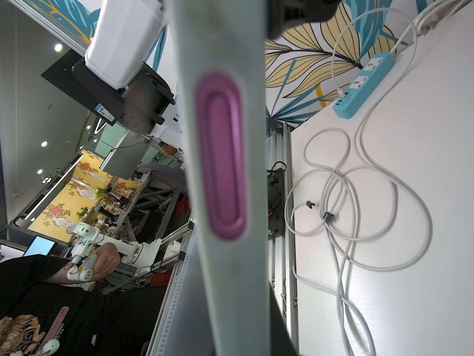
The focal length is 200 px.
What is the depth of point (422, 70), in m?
0.404
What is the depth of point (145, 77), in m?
0.318
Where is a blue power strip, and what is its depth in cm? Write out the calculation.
Location: (373, 72)
Endpoints: (355, 78), (372, 91)
Size in the image = √((372 - 355)² + (91 - 78)²) = 21 px
Actual size ≈ 5.2 cm
Depth = focal length · actual size / size in the image = 200 · 5.2 / 21 = 49.5 cm
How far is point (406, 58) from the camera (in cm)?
45.1
